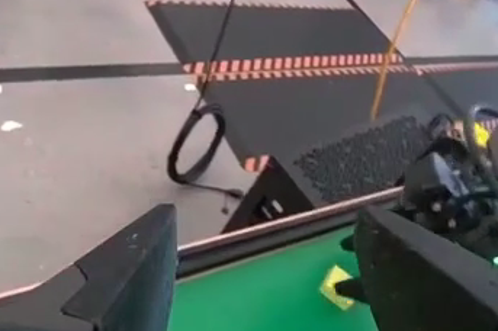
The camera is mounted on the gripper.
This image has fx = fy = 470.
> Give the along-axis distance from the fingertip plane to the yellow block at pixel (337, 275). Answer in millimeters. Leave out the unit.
301
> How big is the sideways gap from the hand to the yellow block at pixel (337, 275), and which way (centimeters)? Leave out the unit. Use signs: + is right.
+10.3
